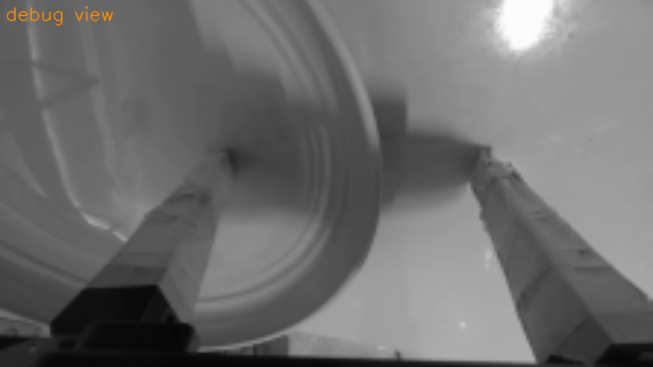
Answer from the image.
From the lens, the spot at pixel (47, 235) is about 16.3 cm away.
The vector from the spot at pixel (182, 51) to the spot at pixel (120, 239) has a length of 10.9 cm.
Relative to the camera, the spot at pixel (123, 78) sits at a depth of 14.8 cm.
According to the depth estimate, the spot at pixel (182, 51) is 14.0 cm from the camera.
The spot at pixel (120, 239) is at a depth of 17.9 cm.
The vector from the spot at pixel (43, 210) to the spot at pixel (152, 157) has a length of 5.8 cm.
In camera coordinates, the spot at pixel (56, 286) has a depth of 16.1 cm.
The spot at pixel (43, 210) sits 16.3 cm from the camera.
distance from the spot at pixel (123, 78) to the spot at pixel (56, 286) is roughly 10.7 cm
